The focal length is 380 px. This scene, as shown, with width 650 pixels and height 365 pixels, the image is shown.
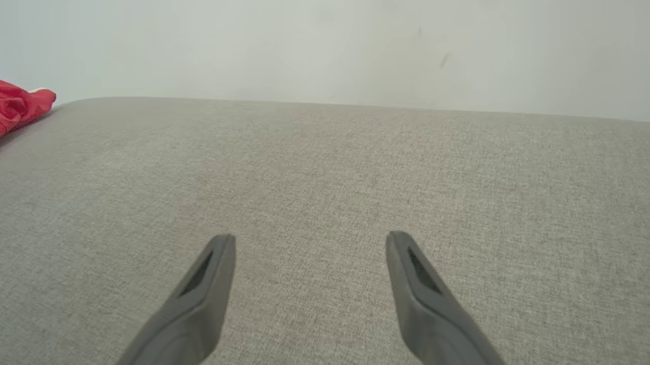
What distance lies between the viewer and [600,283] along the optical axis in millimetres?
149

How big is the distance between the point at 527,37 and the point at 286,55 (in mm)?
328

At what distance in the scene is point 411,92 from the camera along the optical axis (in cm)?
54.8

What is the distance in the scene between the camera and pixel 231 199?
0.240m

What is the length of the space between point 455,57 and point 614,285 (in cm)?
41.2

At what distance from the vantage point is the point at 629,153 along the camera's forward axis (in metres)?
0.241

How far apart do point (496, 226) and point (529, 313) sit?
5.5cm

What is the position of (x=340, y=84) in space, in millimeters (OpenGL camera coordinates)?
(23, 145, -588)

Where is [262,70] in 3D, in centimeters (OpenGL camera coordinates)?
(-10.0, 17.7, -63.2)

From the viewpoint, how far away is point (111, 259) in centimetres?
20.5

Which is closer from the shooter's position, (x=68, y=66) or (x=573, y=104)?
(x=573, y=104)

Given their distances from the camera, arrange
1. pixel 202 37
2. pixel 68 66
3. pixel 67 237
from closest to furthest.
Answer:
pixel 67 237 → pixel 202 37 → pixel 68 66

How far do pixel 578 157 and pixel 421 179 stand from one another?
0.103m

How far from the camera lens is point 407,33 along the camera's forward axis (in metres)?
0.517

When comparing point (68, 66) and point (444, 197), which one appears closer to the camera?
point (444, 197)

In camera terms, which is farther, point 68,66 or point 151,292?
point 68,66

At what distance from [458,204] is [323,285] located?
0.299 ft

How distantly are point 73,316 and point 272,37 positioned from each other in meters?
0.511

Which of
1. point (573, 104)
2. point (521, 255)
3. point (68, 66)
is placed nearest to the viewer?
point (521, 255)

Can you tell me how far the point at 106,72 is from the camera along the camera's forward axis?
782 mm

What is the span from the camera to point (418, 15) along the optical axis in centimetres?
50.1

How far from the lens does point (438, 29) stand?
500 mm

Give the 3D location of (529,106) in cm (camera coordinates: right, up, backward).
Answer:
(26.1, 9.6, -49.4)
